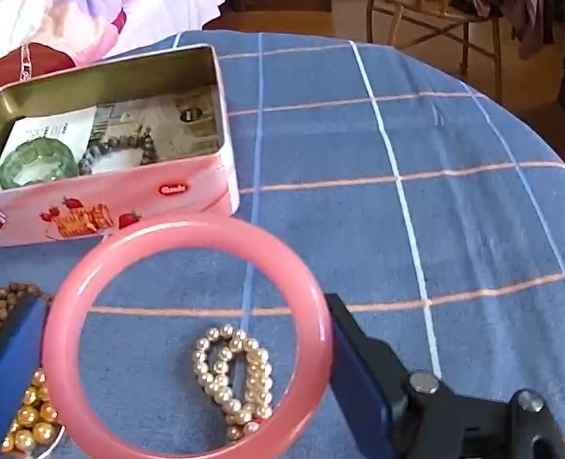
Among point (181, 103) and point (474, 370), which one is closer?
point (474, 370)

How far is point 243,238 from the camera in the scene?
0.116 metres

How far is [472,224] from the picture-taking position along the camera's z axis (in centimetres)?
22.7

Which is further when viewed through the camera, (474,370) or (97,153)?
(97,153)

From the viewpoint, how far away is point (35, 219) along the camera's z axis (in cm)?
21.5

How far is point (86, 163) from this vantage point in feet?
0.866

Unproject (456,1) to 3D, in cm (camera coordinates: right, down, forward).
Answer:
(54.3, -61.5, 97.8)

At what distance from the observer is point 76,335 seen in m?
0.100

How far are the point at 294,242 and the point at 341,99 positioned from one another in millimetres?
144

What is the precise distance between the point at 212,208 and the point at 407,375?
172 mm

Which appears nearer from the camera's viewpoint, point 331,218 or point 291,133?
point 331,218

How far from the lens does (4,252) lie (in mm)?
225

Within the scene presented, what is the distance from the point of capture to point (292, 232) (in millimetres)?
234

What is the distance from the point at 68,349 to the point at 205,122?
23.5 centimetres

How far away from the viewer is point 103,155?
282 millimetres

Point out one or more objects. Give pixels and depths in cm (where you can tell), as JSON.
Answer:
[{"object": "pink tin", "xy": [107, 204], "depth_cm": 21.8}, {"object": "round table", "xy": [454, 216], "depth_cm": 23.3}, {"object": "pink bangle", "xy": [187, 347]}]

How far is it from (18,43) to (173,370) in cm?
84.4

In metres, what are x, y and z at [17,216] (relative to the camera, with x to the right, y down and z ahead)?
(-0.157, -0.005, 0.210)
